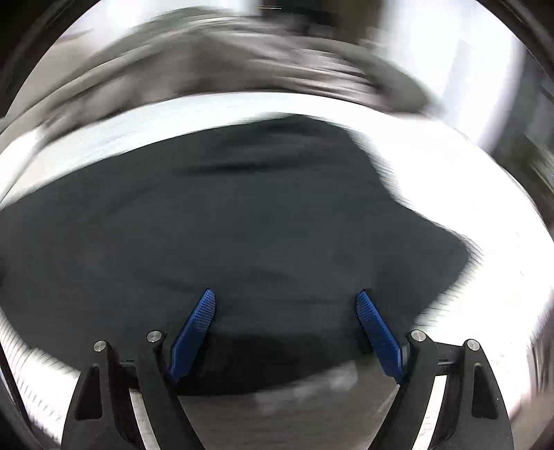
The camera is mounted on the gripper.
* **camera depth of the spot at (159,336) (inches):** 3
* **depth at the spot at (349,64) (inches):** 20
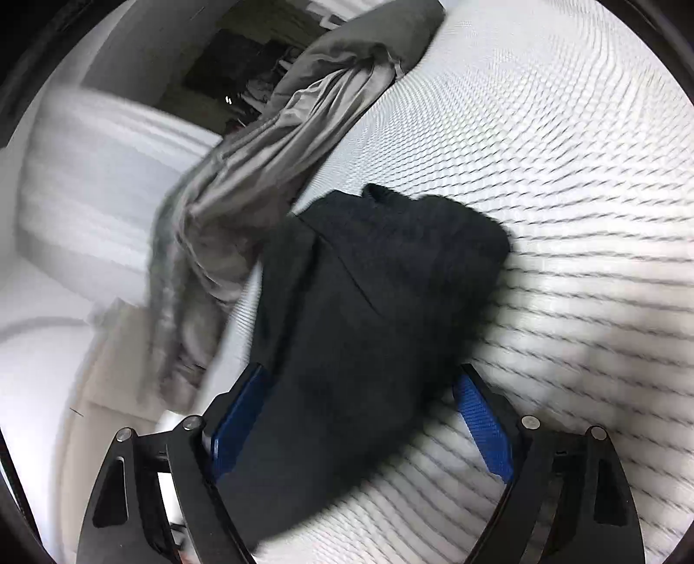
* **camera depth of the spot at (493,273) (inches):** 5
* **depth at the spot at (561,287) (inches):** 4
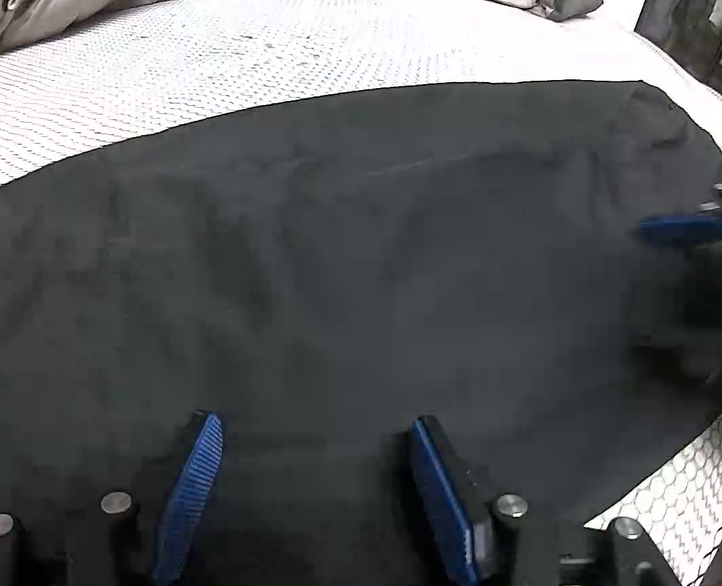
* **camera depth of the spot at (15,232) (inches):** 7
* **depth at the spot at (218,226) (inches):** 8
